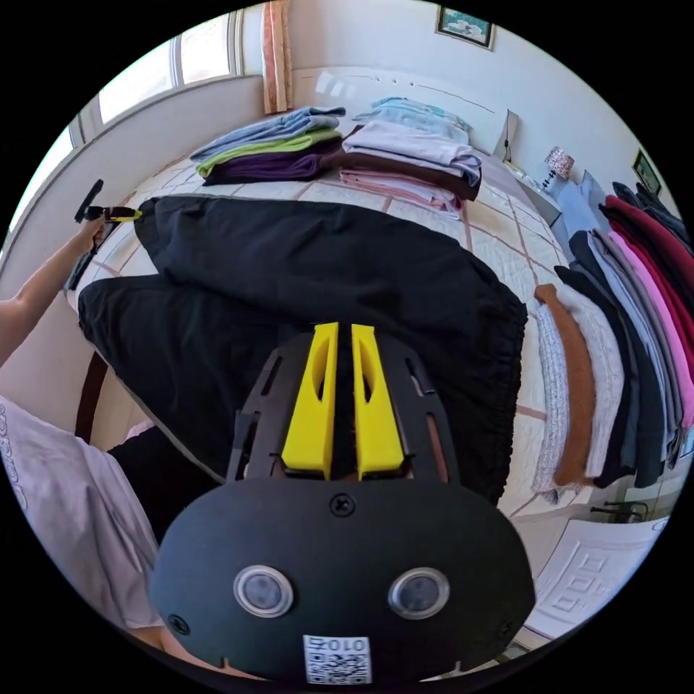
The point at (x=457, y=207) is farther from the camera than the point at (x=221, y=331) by 129 millimeters.
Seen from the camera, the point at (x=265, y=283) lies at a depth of 249 millimeters.
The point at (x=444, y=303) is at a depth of 244 millimeters.
